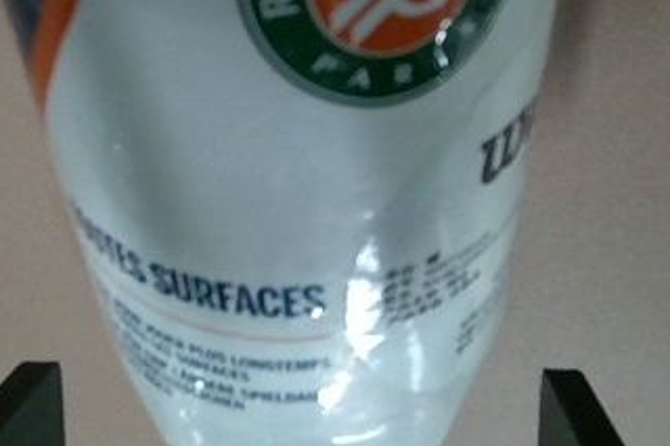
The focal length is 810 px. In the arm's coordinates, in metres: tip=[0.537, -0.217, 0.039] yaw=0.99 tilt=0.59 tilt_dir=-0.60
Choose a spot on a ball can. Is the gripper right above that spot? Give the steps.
Ball can: at (285, 15)
Spot straight below the gripper: (312, 235)
Offset right in the image ~ 0.006 m, after correcting for the viewing angle (in raw pixels, the point is left of the landing spot)
Offset up in the image ~ 0.111 m
Image right, in the arm's axes = (cos(yaw), sin(yaw)) = (cos(0.99), sin(0.99)) = (0.549, 0.836)
Image up, in the arm's axes = (-sin(yaw), cos(yaw)) = (-0.836, 0.549)
Move = offset right * image right + offset up * image up = 0.006 * (0.549, 0.836) + 0.111 * (-0.836, 0.549) = (-0.090, 0.066) m
New position = tip + move = (0.537, -0.217) + (-0.090, 0.066) = (0.447, -0.151) m
Distance to move = sqrt((-0.090)**2 + 0.066**2) = 0.112 m
Lined up (within 0.02 m)? 0.112 >= 0.02, so no
